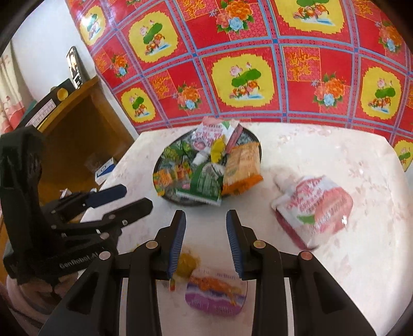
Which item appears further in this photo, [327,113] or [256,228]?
[327,113]

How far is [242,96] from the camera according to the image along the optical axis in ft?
0.91

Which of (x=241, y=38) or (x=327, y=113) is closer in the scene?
(x=241, y=38)

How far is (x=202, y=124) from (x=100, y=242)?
0.755 ft

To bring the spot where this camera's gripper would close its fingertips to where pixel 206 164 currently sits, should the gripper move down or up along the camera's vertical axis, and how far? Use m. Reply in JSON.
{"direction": "up", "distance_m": 0.047}

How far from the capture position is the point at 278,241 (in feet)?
0.48

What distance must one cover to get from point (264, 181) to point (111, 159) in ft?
2.15

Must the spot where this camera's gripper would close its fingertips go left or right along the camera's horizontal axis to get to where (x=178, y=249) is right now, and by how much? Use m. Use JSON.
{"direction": "left", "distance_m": 0.018}

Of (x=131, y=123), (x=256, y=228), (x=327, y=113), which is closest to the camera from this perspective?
(x=256, y=228)

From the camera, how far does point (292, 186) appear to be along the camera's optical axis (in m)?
0.17

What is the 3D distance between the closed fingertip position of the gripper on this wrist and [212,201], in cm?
4.9

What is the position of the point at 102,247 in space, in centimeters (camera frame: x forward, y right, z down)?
(8.3, -7.1, 5.1)

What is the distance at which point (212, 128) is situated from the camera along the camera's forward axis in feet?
0.82

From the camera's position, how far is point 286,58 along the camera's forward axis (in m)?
0.18

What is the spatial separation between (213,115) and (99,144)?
0.51 m

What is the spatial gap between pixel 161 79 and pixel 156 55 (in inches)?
2.37

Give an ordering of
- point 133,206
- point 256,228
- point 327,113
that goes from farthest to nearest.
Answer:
point 327,113
point 256,228
point 133,206

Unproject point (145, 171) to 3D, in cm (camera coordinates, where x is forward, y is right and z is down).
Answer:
(30.0, -12.0, -0.3)

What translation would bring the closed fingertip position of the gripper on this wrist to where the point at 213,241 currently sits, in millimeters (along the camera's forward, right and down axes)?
(43, 8, 42)

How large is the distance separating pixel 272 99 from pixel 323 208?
0.22 meters

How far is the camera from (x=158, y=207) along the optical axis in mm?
230

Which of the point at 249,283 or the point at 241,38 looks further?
the point at 241,38

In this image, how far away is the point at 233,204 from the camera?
7.67 inches

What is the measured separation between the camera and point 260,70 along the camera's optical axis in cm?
22.1

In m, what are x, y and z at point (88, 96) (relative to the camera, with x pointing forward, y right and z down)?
(0.345, -0.362, -0.234)

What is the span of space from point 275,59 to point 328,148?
166mm

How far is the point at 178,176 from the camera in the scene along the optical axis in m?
0.23
